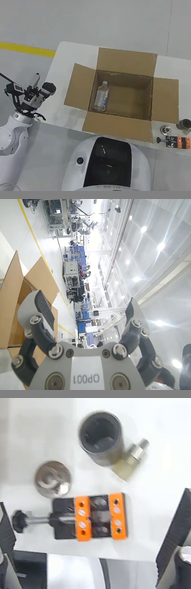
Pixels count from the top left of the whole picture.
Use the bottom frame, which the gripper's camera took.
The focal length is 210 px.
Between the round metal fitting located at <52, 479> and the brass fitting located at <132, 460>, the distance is 11.7 cm.
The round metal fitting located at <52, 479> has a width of 5.6 cm.
